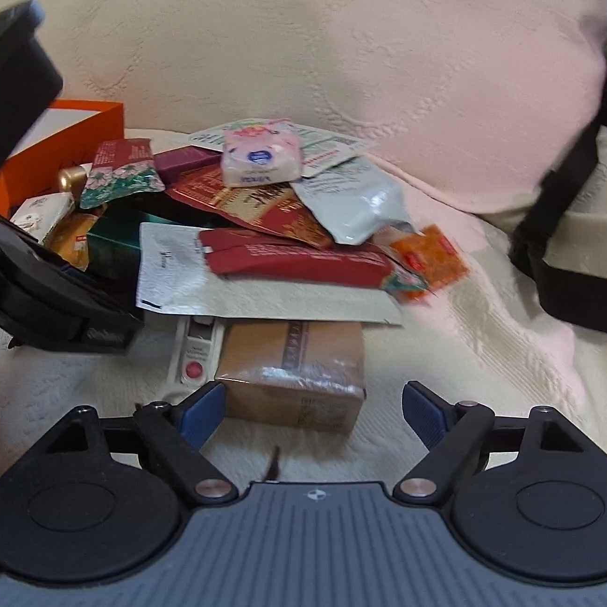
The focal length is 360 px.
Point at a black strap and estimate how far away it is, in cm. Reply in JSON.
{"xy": [593, 302], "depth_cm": 20.1}
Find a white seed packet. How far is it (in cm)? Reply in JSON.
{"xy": [354, 199], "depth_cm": 21.2}
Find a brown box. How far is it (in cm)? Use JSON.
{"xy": [284, 374], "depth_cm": 15.9}
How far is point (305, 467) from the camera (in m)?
0.155
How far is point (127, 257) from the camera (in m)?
0.215
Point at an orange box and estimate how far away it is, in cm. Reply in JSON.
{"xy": [27, 173], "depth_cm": 21.1}
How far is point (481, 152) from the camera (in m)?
0.327
